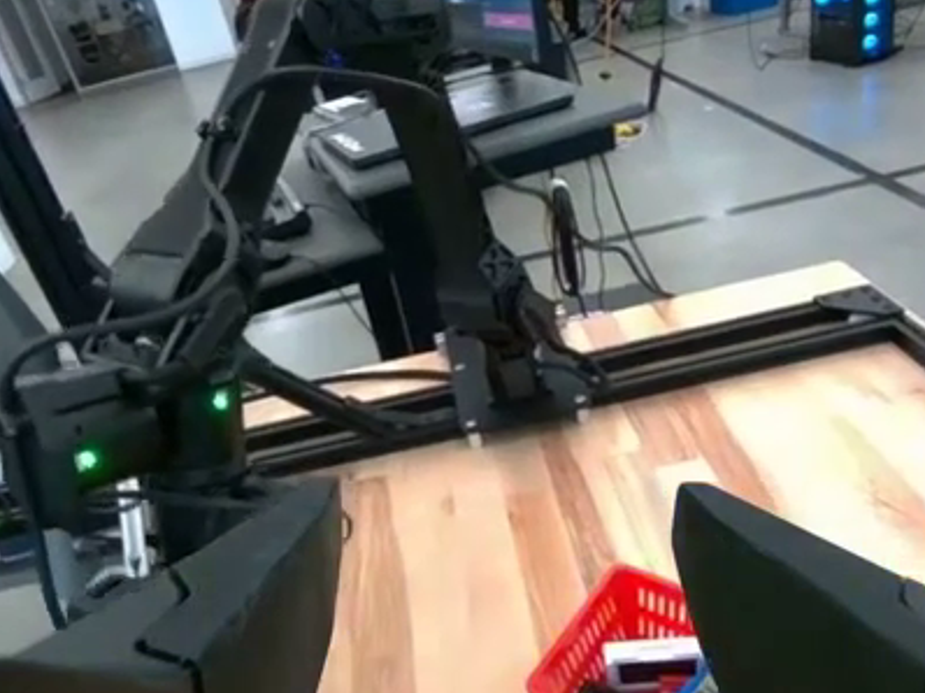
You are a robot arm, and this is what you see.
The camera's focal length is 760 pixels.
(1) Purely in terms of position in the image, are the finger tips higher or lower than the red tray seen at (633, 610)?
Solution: higher
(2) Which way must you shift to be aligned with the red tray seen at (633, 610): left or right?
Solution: right
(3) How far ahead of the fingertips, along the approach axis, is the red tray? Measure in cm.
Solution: 31.8 cm
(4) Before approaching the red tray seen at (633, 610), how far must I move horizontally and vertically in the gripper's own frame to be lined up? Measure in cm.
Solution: right: 11.7 cm and down: 25.8 cm
